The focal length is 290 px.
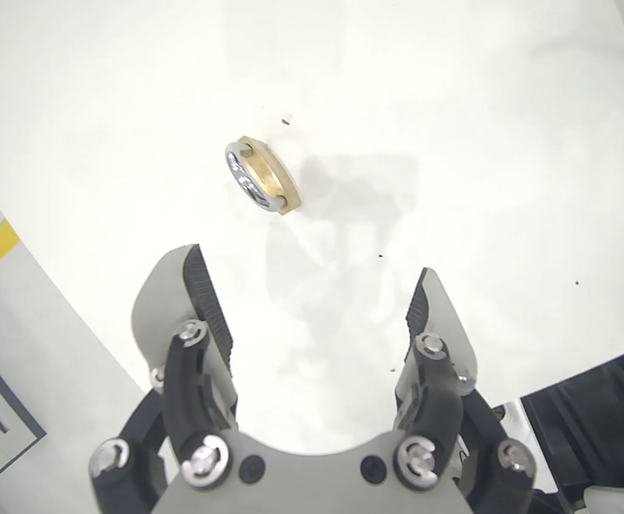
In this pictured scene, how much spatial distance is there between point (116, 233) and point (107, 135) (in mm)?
67

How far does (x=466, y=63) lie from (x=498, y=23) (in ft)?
0.084

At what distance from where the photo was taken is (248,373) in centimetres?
23.5

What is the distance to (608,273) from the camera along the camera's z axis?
177 millimetres

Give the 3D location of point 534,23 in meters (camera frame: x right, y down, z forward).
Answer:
(0.118, -0.125, 0.144)

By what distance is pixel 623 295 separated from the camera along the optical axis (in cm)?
18.0

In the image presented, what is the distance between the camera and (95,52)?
0.569 feet

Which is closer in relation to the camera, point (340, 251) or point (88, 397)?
point (340, 251)

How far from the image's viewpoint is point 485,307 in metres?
0.194

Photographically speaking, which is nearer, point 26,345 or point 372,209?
point 372,209

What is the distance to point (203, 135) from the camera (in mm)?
182

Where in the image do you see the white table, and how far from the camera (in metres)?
(487, 102), 0.158 metres

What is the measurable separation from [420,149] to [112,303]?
253mm

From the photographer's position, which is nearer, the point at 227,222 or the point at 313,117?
the point at 313,117

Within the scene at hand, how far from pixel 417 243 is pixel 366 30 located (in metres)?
0.124

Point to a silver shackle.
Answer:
(261, 176)

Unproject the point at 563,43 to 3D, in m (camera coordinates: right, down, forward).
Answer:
(0.135, -0.116, 0.144)

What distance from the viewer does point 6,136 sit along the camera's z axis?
19.6 cm

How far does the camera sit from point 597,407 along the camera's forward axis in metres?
0.527
